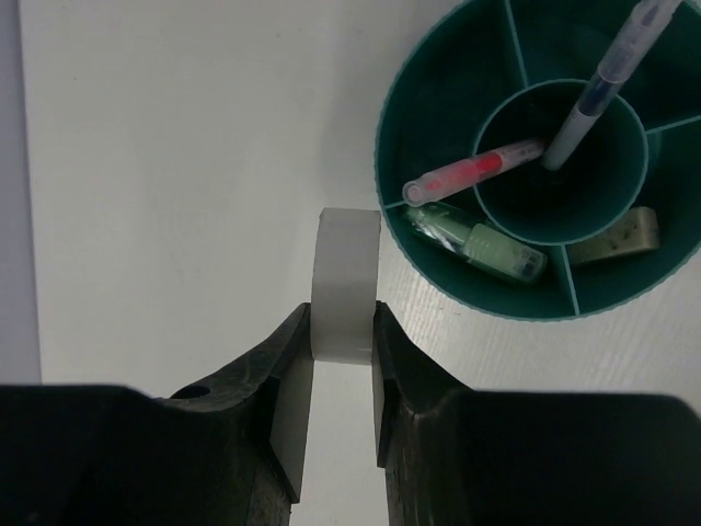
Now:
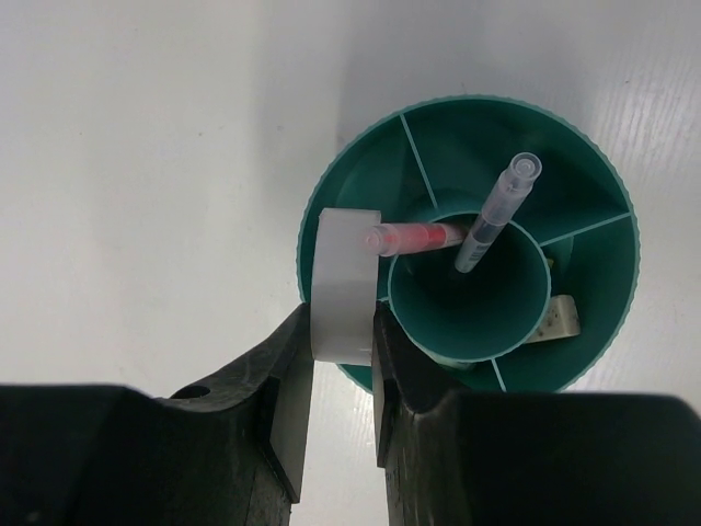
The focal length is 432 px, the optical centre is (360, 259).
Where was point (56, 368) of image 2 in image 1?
[123, 265]
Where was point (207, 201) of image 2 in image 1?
[280, 107]
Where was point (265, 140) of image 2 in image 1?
[343, 47]
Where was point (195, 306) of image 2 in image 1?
[258, 213]
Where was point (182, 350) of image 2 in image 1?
[241, 256]
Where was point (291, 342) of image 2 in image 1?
on the gripper
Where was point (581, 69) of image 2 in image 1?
out of view
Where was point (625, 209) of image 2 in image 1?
out of view
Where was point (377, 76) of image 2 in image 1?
out of view
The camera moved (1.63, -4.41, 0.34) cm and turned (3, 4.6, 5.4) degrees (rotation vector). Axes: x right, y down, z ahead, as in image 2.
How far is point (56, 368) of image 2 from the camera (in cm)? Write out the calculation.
Match in image 1: (123, 265)
Lens distortion: small
Without the rotation = (123, 265) rotated by (-3, -4.6, -5.4) degrees = (78, 314)
Shift in y = 314 - 368 = -54 px
Pixels from centre = 314 - 259 = 55 px
Depth = (focal length * move down - pixels from centre * move ahead) / shift = (432 * (-4.41) - 55 * 0.34) / (-54) = (-1905.12 - 18.7) / (-54) = -1923.82 / (-54) = 35.6 cm
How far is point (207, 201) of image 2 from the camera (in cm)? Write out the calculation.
Match in image 1: (280, 107)
Lens distortion: small
Without the rotation = (280, 107) rotated by (-3, -4.6, -5.4) degrees = (232, 139)
Shift in y = 139 - 201 = -62 px
Pixels from centre = 139 - 259 = -120 px
Depth = (focal length * move down - pixels from centre * move ahead) / shift = (432 * (-4.41) - (-120) * 0.34) / (-62) = (-1905.12 - (-40.8)) / (-62) = -1864.32 / (-62) = 30.1 cm
